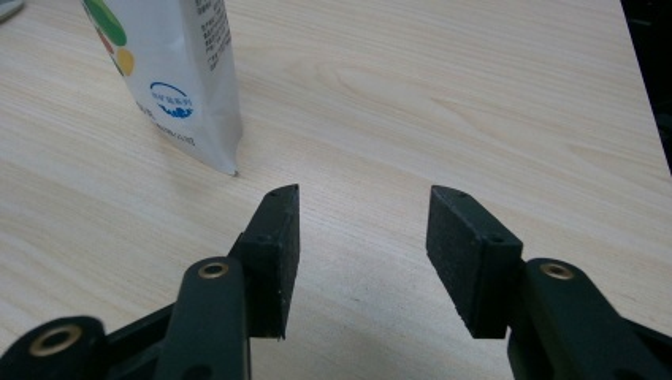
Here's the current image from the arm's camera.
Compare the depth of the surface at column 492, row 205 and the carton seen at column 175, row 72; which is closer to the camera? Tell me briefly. Going with the carton seen at column 175, row 72.
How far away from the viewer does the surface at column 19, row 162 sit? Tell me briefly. It's roughly 16.9 centimeters from the lens.
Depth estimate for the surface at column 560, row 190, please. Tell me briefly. The camera is 18.6 centimeters from the surface at column 560, row 190.
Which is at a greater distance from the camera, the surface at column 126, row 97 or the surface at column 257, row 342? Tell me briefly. The surface at column 126, row 97 is deeper.
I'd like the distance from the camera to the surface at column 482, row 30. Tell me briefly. 28.8 centimeters or so.
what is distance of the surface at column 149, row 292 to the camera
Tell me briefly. It's 13.6 centimeters away.
